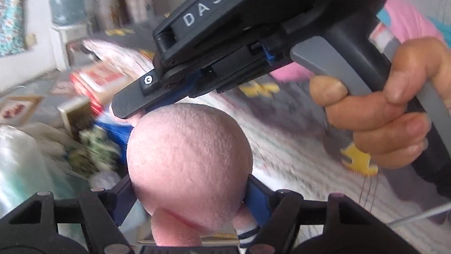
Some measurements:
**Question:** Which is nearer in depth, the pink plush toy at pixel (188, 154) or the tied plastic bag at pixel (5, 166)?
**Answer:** Should be the pink plush toy.

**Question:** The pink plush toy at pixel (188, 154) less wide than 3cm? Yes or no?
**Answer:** no

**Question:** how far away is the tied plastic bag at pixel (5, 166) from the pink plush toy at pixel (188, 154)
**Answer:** Somewhere around 20.3cm.

